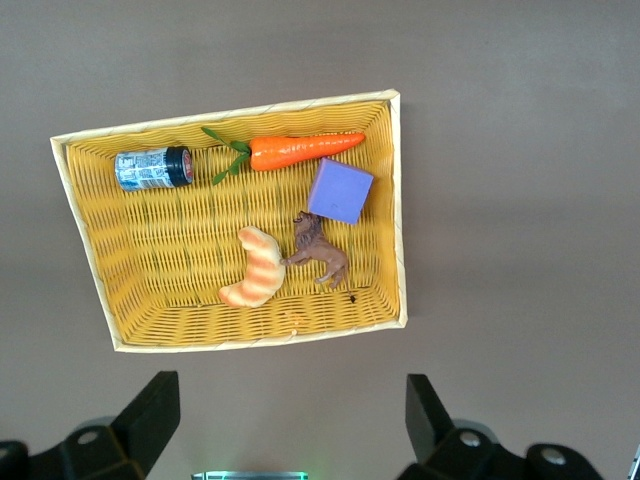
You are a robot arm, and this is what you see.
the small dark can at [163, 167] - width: 1.7 in
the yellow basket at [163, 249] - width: 15.0 in
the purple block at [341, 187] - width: 2.5 in
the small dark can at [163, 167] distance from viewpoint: 17.6 in
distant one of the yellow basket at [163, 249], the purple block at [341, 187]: the yellow basket
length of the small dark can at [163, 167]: 3.3 in
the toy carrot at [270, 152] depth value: 18.0 in
